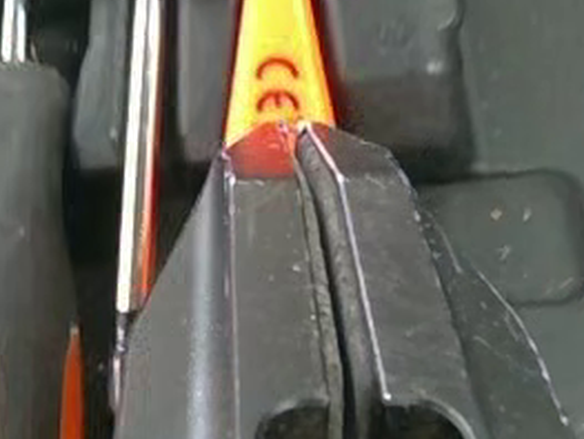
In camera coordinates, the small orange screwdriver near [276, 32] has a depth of 12.0 centimetres.
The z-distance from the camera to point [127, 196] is 12.4 centimetres.
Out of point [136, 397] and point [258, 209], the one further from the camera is point [258, 209].
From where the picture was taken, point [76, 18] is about 13.7 centimetres away.
